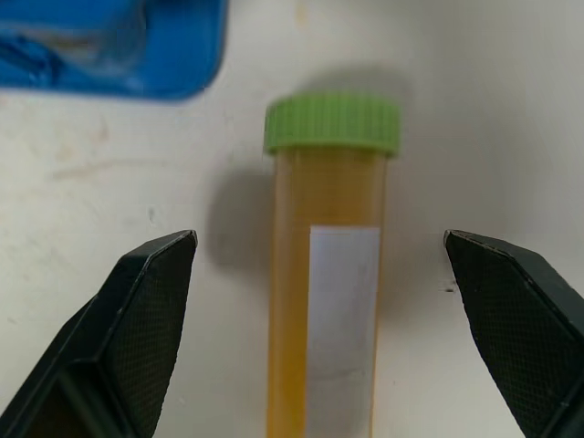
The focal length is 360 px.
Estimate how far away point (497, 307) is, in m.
0.08
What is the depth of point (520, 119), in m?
0.11
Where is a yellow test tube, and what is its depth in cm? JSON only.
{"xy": [331, 140], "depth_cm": 8.2}
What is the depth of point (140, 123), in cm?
11.6
